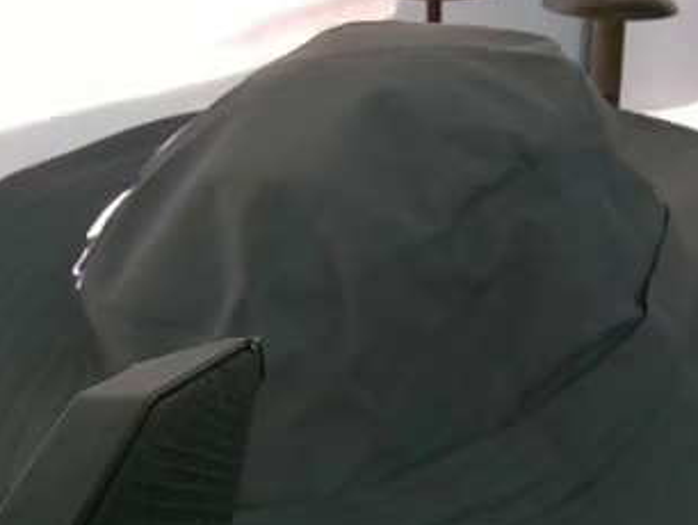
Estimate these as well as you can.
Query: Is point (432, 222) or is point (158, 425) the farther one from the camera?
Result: Point (432, 222)
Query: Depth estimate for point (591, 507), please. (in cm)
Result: Approximately 20.0 cm
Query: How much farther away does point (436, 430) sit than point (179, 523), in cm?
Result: Approximately 13.2 cm
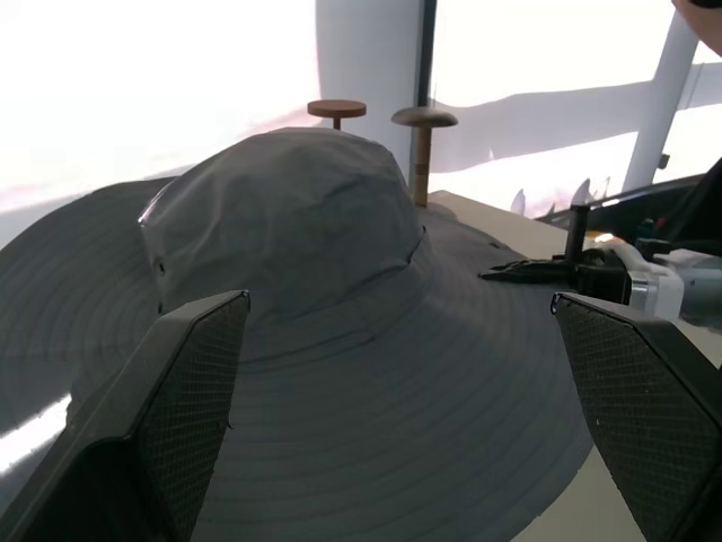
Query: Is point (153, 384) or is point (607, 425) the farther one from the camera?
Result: Point (607, 425)
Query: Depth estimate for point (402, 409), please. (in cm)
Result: Approximately 17.1 cm
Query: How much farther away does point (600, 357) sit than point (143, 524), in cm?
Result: Approximately 2.5 cm
